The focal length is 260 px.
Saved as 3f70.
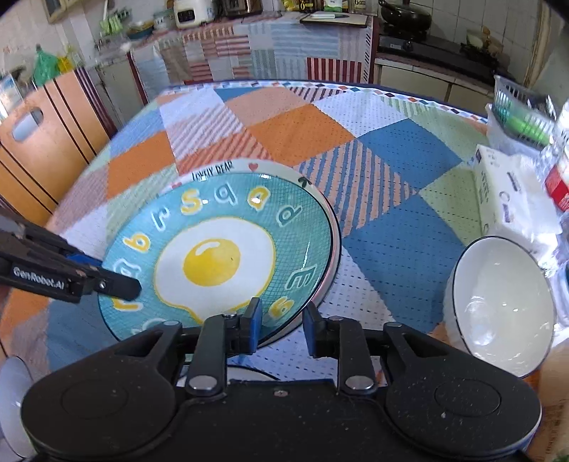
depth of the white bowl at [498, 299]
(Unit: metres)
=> 0.174m
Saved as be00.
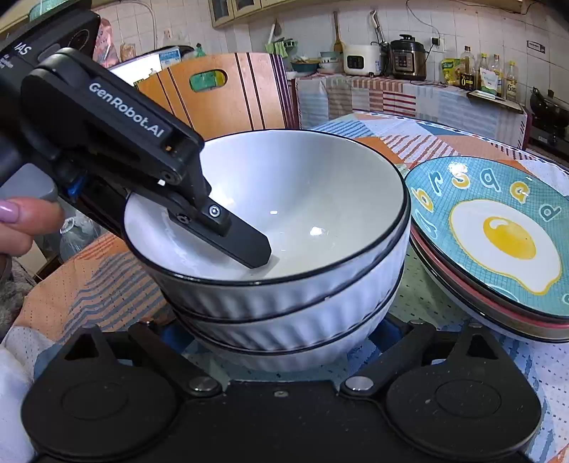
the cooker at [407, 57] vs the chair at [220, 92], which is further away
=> The cooker
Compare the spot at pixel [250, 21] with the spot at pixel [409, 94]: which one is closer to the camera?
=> The spot at pixel [409, 94]
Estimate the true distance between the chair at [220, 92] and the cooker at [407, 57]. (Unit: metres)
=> 1.199m
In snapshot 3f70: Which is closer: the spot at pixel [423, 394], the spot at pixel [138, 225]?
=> The spot at pixel [423, 394]
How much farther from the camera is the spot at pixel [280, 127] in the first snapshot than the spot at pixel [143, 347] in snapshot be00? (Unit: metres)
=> 0.309m
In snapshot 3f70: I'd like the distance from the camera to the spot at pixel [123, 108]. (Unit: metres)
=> 1.492m
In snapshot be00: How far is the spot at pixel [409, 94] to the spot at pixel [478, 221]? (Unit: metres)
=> 1.211m
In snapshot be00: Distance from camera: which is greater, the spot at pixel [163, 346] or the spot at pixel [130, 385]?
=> The spot at pixel [163, 346]
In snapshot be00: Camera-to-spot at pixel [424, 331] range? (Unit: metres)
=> 0.079m
